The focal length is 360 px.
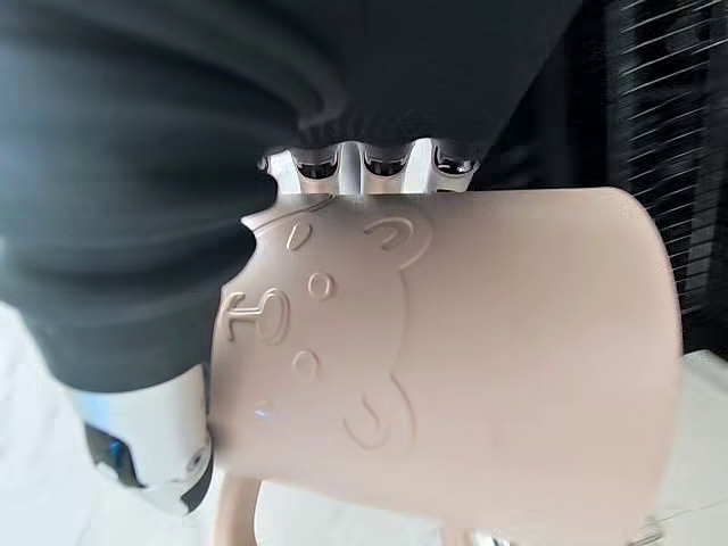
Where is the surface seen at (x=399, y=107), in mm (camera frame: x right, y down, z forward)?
(11, -36, 70)

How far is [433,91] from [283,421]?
78 mm

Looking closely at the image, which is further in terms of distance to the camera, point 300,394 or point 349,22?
point 300,394

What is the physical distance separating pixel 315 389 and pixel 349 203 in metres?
0.050

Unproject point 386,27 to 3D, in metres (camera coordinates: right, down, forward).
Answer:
(0.006, -0.037, 0.051)

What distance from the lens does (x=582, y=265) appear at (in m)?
0.076

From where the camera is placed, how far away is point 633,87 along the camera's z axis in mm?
292

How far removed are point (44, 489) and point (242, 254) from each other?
2.241ft

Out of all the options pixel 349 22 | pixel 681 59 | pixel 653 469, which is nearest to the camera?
pixel 349 22

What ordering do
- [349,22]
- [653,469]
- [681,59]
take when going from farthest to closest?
1. [681,59]
2. [653,469]
3. [349,22]

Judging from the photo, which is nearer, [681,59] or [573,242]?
[573,242]

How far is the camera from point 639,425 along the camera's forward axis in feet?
0.227

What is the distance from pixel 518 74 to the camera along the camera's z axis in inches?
2.49

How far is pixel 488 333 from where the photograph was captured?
7.8 cm

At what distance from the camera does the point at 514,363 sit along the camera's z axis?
0.076m

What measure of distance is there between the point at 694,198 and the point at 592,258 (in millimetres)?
400

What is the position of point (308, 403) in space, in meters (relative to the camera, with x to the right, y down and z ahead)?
(-0.009, 0.027, 0.085)

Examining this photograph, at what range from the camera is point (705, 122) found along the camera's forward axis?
30.9cm

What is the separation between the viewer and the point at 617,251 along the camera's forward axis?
7.5 cm

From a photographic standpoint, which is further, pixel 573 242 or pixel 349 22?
pixel 573 242

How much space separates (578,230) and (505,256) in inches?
0.62

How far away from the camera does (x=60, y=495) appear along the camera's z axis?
20.24 inches

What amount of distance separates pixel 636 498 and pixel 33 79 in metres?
0.117
